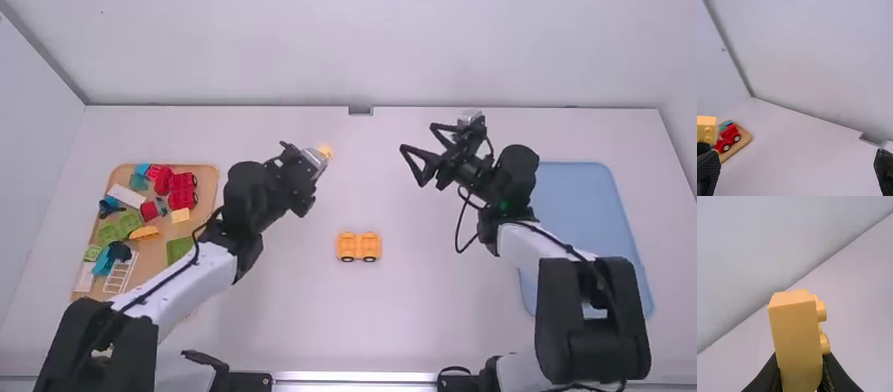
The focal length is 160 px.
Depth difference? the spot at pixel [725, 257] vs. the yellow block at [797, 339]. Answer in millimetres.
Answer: By about 303 mm.
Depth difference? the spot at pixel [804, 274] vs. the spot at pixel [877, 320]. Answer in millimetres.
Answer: By about 204 mm.
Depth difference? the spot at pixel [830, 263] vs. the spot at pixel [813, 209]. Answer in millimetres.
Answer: By about 71 mm.
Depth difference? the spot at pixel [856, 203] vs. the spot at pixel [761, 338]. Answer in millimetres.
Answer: By about 150 mm.
